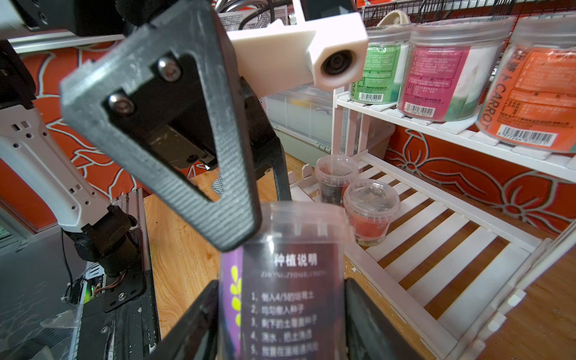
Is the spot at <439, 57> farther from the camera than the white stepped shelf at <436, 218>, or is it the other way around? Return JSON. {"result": "white stepped shelf at <436, 218>"}
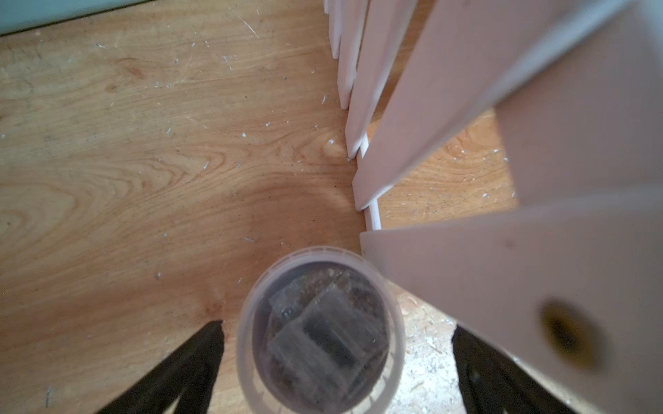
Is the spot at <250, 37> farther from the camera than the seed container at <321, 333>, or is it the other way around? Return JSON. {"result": "spot at <250, 37>"}
